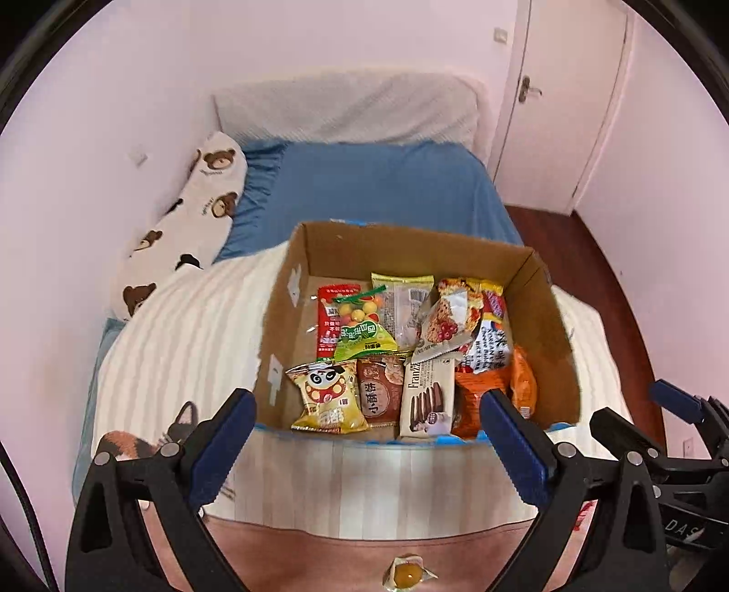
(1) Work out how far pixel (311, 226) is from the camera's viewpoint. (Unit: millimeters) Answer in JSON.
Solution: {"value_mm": 324}
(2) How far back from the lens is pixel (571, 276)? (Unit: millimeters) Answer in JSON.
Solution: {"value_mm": 1385}
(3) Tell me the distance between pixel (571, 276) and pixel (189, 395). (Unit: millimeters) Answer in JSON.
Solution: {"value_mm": 1873}
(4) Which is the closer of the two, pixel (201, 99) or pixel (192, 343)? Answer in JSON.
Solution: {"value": "pixel (192, 343)"}
